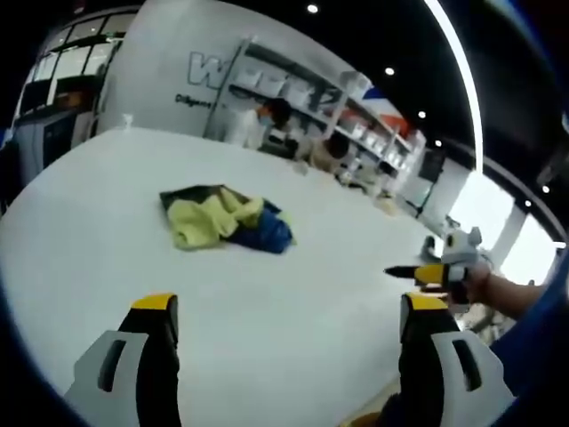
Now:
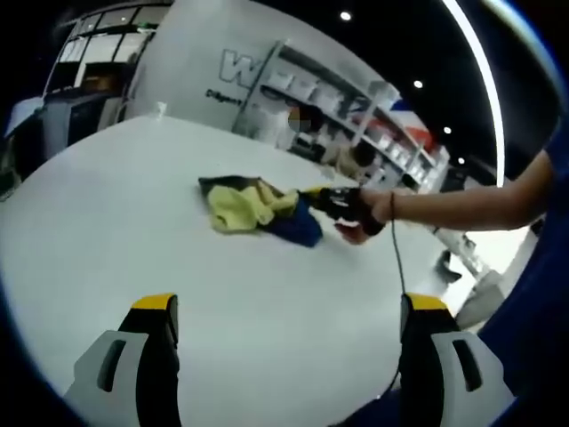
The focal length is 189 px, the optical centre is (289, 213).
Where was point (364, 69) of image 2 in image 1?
[334, 61]
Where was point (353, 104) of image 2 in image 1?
[324, 96]
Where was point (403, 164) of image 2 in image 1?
[378, 151]
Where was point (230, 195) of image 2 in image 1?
[190, 208]
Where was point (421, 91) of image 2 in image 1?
[393, 78]
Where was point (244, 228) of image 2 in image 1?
[206, 242]
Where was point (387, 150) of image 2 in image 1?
[361, 139]
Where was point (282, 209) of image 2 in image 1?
[245, 217]
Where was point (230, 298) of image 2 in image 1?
[195, 319]
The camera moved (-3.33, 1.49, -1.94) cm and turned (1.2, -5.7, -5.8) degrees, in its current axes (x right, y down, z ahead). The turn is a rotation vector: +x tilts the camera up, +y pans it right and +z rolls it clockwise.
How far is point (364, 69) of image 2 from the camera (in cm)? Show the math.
Same point in image 1: (334, 61)
Lens distortion: too large to triangulate
Estimated depth ≈ 237.0 cm
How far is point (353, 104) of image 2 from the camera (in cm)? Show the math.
Same point in image 1: (324, 96)
Lens distortion: too large to triangulate
Estimated depth ≈ 270.5 cm
